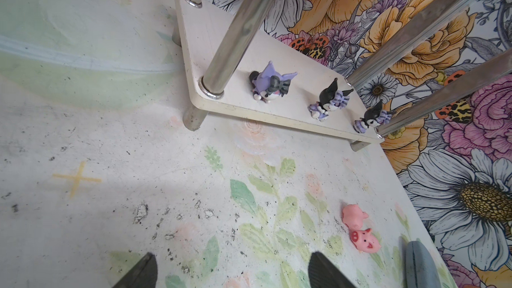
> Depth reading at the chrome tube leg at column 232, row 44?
6.6 inches
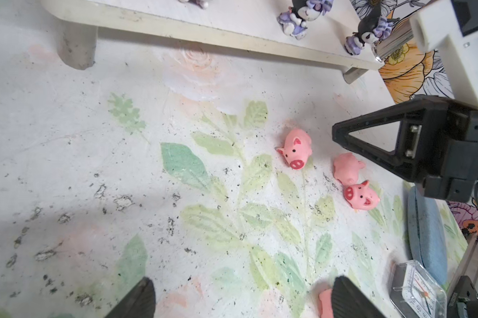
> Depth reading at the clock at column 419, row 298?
11.6 inches
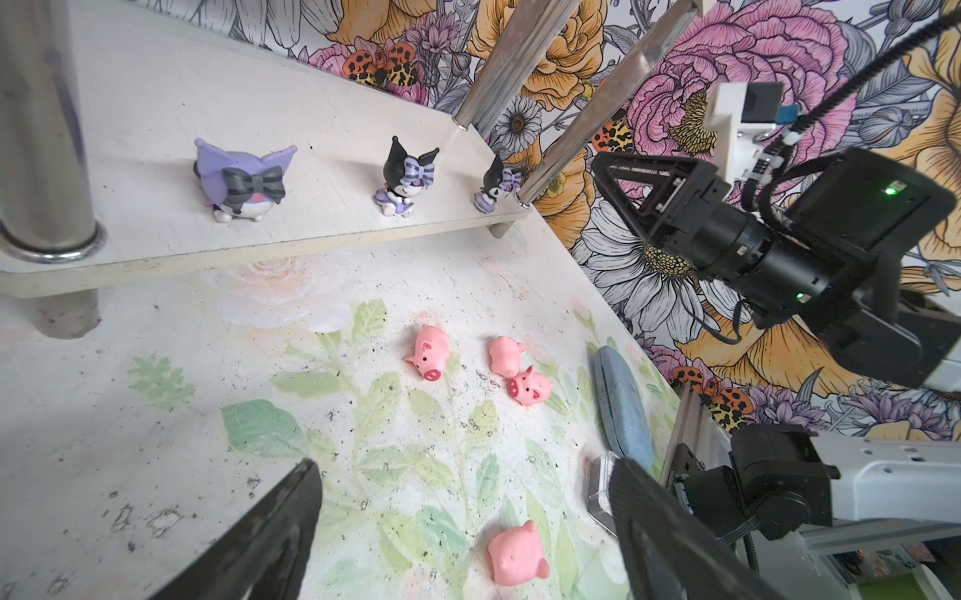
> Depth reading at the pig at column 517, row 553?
9.2 inches
